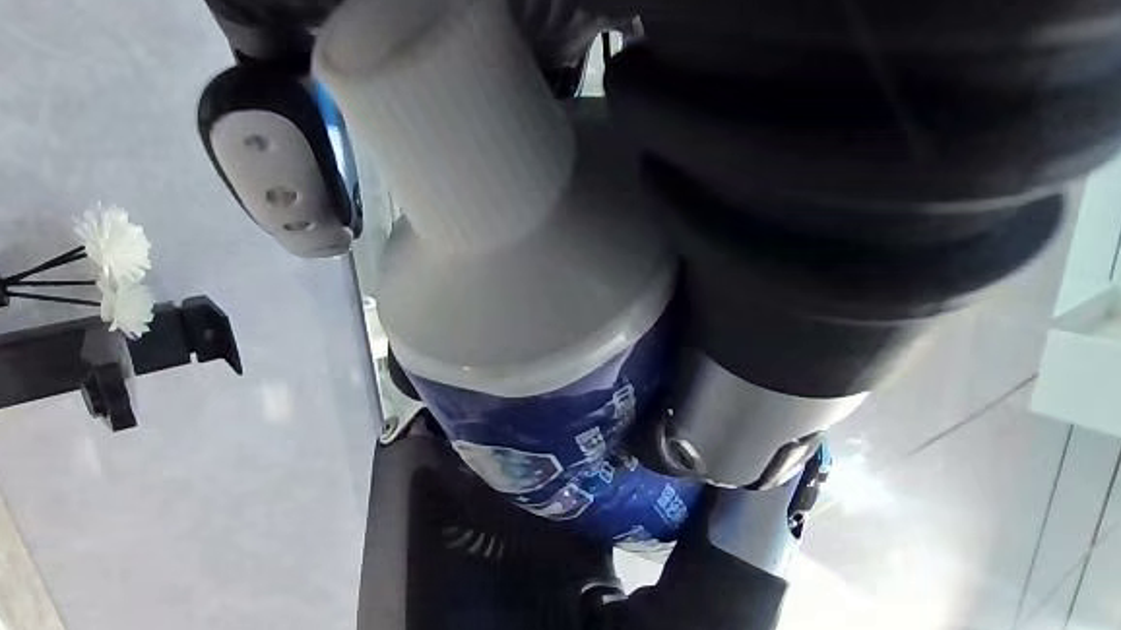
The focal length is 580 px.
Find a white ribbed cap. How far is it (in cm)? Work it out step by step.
Pixel: (425, 63)
Endpoints: (371, 152), (531, 56)
Size in pixels = sqrt((531 - 371)**2 + (152 - 56)**2) = 187 px
Actual size ~ 2.3 cm
Distance from the camera = focal length * actual size / size in pixels = 580 * 2.3 / 187 = 7.1 cm
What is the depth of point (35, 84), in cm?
38.0
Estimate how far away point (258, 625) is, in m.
0.558
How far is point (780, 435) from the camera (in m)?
0.088
